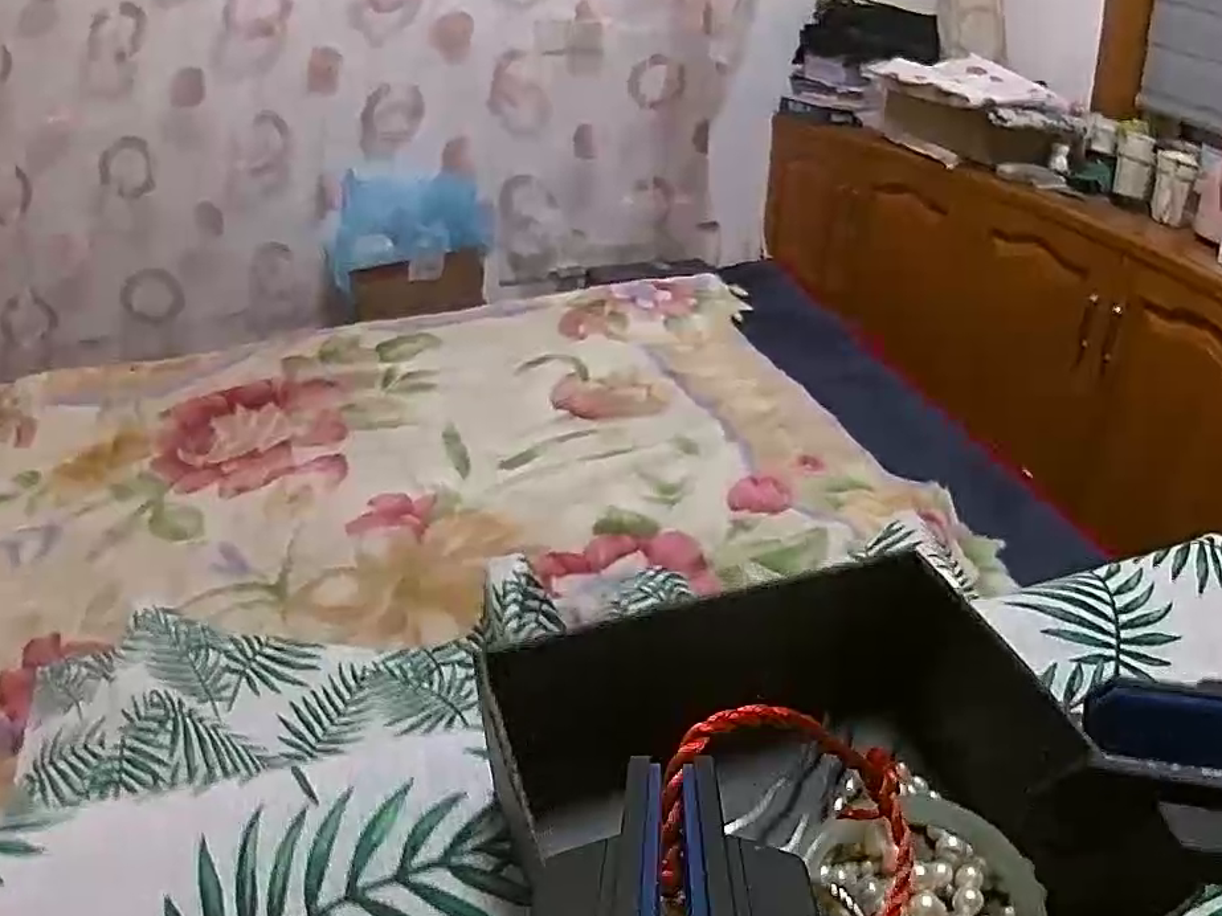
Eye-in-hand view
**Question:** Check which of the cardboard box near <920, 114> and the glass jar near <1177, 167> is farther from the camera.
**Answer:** The cardboard box

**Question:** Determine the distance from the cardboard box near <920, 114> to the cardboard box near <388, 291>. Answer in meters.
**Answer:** About 1.205 m

